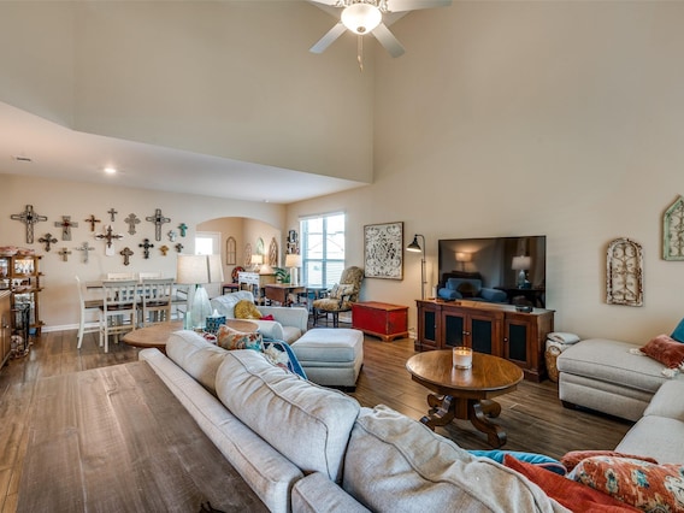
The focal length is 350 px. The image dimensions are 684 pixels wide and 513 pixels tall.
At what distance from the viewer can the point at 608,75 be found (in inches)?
133

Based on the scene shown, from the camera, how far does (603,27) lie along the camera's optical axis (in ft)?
11.2

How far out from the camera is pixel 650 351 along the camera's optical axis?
2.69m

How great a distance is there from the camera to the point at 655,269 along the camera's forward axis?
10.3 feet

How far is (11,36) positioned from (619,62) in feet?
18.5

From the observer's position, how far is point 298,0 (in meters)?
5.27

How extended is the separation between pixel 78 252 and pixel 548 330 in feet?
24.4

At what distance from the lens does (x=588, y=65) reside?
353cm

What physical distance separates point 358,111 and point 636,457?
5.95 metres

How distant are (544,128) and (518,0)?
5.46 feet

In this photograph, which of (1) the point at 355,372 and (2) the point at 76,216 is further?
(2) the point at 76,216

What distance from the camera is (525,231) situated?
160 inches

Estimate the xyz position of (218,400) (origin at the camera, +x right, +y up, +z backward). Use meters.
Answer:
(-0.47, -0.55, -1.35)

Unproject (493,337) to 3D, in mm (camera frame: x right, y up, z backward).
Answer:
(1702, -912, -3823)

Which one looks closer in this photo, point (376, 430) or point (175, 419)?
point (376, 430)

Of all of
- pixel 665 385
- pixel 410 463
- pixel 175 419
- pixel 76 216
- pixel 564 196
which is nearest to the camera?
pixel 410 463

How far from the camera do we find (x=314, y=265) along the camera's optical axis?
7.83 metres

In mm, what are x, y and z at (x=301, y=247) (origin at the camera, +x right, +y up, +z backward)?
(-930, 213, -8149)

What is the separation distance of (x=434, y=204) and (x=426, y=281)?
3.83 ft

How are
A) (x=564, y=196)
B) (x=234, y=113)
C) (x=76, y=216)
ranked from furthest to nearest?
(x=76, y=216), (x=234, y=113), (x=564, y=196)

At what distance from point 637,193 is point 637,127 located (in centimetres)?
63

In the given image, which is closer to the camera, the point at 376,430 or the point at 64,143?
the point at 376,430

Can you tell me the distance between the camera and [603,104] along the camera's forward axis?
3.41 m
